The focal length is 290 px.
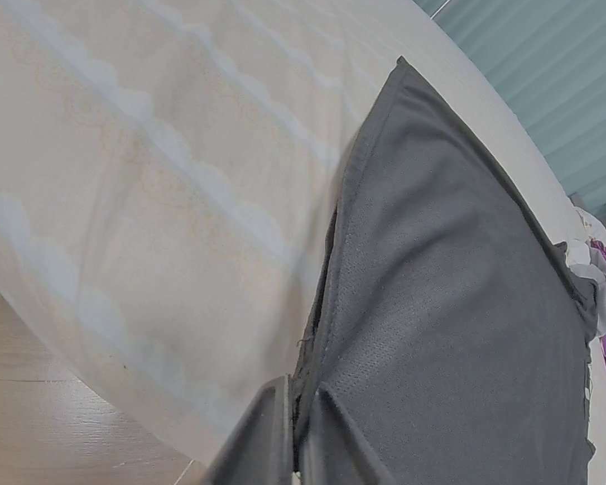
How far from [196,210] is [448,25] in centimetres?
170.4

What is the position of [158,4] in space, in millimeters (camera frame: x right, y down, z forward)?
(-102, -169, 155)

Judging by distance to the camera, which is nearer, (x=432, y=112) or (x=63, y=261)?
(x=63, y=261)

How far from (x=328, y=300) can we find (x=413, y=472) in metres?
0.101

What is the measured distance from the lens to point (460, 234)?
222mm

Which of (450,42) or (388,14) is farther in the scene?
(450,42)

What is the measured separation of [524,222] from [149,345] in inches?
18.35

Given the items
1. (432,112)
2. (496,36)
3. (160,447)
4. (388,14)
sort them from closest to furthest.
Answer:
(432,112) < (160,447) < (388,14) < (496,36)

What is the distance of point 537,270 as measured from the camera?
30.6 cm

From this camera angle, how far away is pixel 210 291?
114 mm

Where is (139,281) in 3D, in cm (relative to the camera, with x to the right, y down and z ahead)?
(-6.3, 1.5, 10.2)

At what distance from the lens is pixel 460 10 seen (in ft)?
3.568

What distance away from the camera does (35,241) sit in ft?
0.290

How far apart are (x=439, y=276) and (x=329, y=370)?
0.109m

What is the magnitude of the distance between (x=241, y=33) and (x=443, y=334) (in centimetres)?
25.6

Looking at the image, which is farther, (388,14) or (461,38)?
(461,38)

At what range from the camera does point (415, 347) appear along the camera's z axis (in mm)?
151

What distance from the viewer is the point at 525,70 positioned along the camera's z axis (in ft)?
3.655

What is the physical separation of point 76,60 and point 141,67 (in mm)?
36

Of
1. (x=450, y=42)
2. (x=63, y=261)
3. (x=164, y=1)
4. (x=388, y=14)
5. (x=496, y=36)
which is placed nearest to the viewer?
(x=63, y=261)

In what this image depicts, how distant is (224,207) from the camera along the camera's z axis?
130mm

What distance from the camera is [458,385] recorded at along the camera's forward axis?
15.7cm

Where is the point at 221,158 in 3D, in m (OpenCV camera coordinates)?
(-0.041, -0.042, 0.139)
